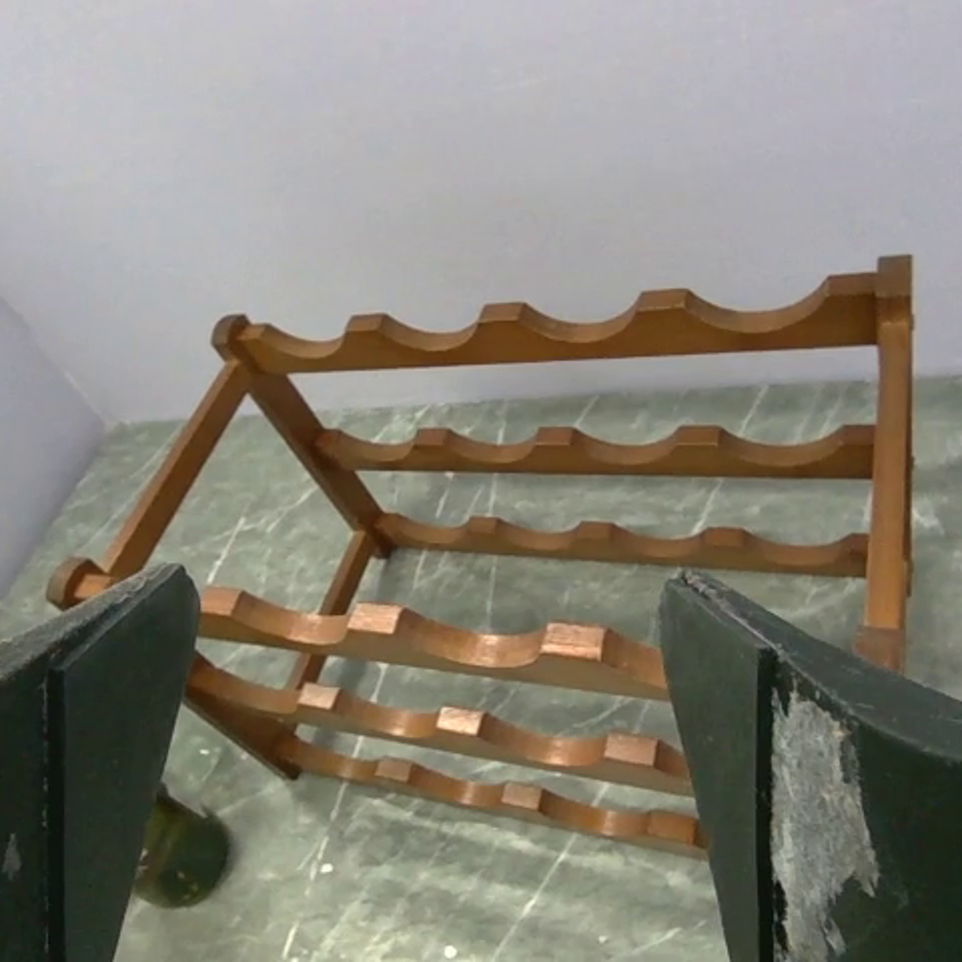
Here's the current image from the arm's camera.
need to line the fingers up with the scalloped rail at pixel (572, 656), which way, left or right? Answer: Right
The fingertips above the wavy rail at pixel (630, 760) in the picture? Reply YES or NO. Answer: YES
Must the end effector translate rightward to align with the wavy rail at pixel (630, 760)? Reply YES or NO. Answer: YES
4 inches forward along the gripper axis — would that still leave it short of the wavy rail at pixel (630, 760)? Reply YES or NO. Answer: NO
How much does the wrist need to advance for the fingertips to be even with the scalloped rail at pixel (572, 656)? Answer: ~0.089 metres
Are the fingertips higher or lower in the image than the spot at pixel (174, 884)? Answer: Higher
